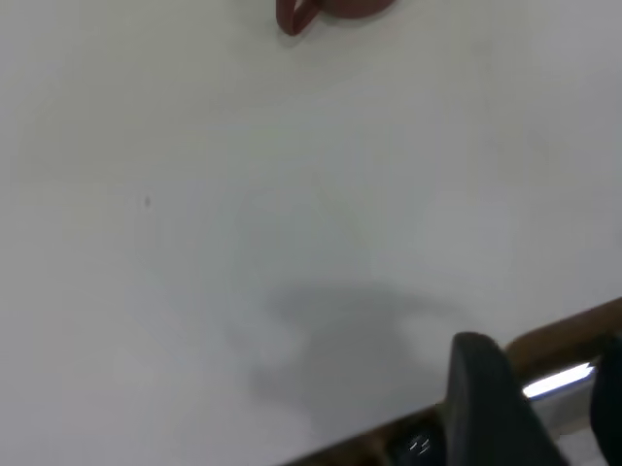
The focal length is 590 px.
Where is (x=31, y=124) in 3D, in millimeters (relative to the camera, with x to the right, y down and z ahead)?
(-247, -100, 519)

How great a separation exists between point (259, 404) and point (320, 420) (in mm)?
51

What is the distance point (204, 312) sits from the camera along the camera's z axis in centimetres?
49.4

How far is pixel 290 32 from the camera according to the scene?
1.555 feet

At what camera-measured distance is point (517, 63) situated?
1.546 feet

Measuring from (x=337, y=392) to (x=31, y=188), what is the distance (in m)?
0.313

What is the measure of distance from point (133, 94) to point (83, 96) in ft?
0.147

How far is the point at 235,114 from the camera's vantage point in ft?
1.631

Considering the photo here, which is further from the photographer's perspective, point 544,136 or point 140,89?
point 140,89

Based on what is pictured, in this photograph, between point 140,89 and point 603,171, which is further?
point 140,89

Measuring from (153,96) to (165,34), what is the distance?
54mm

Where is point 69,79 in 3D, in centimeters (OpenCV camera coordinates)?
(-21.3, -13.9, 51.6)

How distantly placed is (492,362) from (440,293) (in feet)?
1.199

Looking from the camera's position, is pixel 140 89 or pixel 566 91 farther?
pixel 140 89

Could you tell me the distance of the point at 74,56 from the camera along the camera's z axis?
517 millimetres

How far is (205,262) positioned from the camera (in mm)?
495

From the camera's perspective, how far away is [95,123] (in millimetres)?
512

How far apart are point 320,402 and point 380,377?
0.053 metres

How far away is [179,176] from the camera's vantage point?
0.501 metres

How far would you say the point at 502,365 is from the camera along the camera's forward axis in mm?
111

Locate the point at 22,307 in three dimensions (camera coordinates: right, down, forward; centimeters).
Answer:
(-25.1, 5.7, 51.3)
